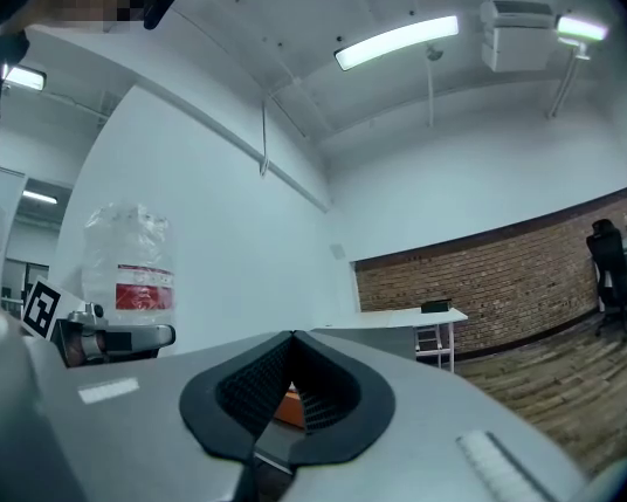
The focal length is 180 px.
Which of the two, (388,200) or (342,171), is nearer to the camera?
(388,200)

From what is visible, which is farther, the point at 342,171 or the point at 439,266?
the point at 342,171

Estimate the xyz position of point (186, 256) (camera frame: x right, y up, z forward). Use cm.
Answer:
(-55.0, -2.7, 66.0)

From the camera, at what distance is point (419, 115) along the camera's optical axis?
177.0cm

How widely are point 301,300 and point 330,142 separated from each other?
81.99 inches

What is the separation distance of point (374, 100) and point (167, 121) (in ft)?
7.187

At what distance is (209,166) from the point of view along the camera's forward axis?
2.752ft

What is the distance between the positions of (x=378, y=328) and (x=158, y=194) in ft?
4.937

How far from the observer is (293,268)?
1357 millimetres

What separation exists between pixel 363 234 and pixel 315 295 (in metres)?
1.030

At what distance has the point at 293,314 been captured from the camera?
123.3cm

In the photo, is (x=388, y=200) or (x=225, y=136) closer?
(x=225, y=136)

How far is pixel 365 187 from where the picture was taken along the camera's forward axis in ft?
7.240

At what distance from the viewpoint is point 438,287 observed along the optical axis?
176.0cm

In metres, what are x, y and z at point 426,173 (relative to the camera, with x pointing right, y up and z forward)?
(1.360, 0.907, 1.848)

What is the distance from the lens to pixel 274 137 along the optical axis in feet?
4.653

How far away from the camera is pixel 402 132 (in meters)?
2.022

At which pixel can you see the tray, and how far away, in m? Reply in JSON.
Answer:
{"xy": [291, 405], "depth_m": 0.375}
